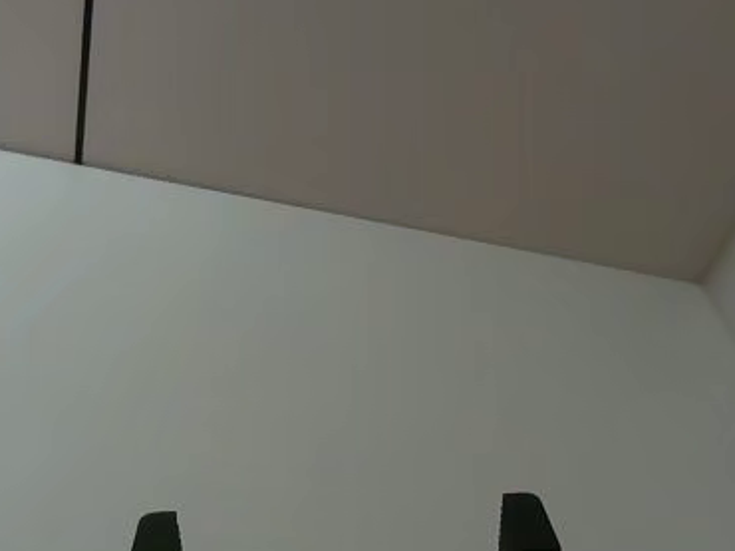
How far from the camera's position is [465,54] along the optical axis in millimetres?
432

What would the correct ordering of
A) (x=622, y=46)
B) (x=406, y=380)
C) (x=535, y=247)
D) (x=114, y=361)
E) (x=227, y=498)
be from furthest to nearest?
(x=535, y=247)
(x=622, y=46)
(x=406, y=380)
(x=114, y=361)
(x=227, y=498)

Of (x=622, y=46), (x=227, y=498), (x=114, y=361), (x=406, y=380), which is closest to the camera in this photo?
(x=227, y=498)

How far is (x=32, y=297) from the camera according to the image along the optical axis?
1.205 feet

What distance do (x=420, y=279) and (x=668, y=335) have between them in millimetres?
164

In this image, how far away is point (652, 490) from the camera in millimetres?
395

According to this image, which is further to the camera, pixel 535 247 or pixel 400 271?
pixel 535 247

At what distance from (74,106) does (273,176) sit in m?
0.12

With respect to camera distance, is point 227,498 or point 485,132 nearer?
point 227,498

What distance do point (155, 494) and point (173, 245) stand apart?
0.503ft

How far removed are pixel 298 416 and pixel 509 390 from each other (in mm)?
120

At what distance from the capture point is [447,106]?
45.1 centimetres

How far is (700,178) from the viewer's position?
49.4 centimetres

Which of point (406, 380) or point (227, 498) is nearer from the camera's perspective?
point (227, 498)

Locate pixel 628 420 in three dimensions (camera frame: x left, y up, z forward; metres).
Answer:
(-0.140, -0.079, 0.428)

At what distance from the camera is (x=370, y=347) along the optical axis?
410 millimetres

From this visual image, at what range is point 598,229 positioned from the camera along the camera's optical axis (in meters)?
0.51

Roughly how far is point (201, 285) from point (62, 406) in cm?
10.4

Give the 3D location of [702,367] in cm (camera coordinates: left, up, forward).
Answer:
(-20.2, -5.6, 48.2)

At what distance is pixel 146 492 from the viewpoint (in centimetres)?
31.0

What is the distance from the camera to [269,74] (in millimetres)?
431

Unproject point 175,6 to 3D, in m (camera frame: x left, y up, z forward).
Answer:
(0.100, 0.139, 0.403)

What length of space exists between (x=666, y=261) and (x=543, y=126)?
5.62 inches
